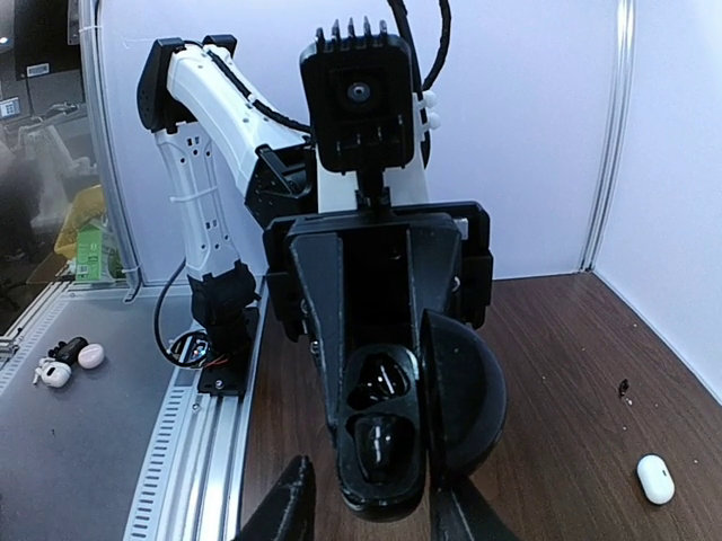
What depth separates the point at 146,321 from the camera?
61.0cm

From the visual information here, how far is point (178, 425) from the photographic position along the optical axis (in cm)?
42.3

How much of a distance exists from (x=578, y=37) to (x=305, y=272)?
0.77 m

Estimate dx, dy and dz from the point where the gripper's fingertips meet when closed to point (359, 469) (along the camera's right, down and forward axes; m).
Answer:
(-0.003, -0.011, -0.016)

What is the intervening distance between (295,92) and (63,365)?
59.0 centimetres

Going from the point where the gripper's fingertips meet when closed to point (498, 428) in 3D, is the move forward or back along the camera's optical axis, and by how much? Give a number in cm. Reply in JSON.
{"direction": "back", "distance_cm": 1.9}

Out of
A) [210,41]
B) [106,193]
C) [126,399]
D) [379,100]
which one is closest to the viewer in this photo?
[379,100]

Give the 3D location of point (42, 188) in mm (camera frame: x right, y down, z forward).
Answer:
(-1098, -269, 954)

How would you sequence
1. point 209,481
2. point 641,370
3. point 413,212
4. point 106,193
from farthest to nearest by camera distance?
1. point 106,193
2. point 641,370
3. point 209,481
4. point 413,212

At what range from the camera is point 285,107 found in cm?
59.8

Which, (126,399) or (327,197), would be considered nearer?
(327,197)

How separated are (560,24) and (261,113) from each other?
622 mm

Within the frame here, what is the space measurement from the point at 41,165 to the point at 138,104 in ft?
3.26

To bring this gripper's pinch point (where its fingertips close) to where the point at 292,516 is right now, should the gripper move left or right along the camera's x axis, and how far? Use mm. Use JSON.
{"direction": "left", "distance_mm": 17}

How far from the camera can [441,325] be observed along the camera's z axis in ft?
0.31

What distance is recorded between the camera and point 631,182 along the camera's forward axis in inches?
25.74

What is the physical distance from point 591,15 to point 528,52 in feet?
0.60

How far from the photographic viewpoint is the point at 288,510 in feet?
0.21

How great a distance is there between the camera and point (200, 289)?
18.17 inches

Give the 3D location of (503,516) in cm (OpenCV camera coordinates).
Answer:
(14.4, 26.0, 32.5)

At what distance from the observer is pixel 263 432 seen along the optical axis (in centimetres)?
42.8

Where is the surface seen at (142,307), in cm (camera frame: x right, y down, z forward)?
(-42.9, 7.5, 64.8)

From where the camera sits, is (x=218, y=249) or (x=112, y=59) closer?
(x=218, y=249)

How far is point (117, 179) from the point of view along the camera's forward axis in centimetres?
60.9

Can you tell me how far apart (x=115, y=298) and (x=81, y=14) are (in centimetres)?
55.9

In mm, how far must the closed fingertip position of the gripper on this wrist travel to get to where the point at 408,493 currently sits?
24

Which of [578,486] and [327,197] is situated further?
[578,486]
